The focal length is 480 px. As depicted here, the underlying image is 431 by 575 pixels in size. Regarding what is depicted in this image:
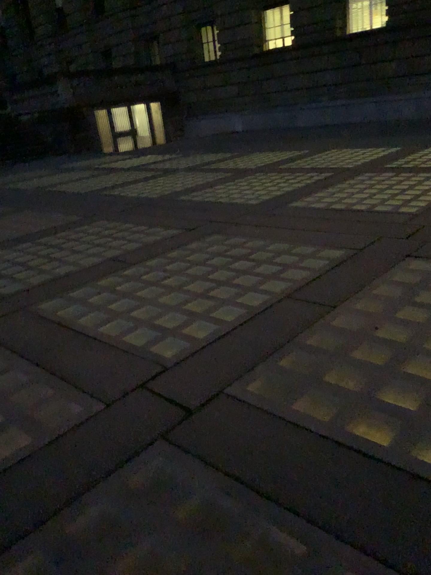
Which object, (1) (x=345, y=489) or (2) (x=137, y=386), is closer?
(1) (x=345, y=489)

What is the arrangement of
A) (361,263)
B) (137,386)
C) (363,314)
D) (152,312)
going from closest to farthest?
(137,386) < (363,314) < (152,312) < (361,263)

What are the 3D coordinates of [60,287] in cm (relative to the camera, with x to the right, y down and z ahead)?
(-132, 5, 410)

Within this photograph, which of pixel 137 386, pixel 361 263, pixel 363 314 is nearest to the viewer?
pixel 137 386

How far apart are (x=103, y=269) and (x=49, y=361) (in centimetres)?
167

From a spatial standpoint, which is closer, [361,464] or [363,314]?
[361,464]

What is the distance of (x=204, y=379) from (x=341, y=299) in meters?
1.22

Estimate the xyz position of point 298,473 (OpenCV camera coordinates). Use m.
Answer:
(0.31, 0.72, 1.78)

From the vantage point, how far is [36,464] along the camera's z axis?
2.00 meters

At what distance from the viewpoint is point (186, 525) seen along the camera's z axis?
1.63 meters

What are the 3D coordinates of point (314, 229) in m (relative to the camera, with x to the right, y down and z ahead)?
(1.00, -0.52, 4.80)

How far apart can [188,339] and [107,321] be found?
2.32 ft

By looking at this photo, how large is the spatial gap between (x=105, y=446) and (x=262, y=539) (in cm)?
81

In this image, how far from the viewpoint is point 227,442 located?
6.57 ft

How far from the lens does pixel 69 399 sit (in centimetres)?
244

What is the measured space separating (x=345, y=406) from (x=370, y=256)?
2038 millimetres

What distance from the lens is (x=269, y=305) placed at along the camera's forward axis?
325cm

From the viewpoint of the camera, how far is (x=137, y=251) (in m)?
4.81

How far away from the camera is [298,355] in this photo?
2607 millimetres

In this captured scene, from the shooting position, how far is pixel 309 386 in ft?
7.60

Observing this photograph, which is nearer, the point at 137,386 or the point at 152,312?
the point at 137,386

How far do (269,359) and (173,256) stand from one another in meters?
2.16

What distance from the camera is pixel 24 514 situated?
1749mm
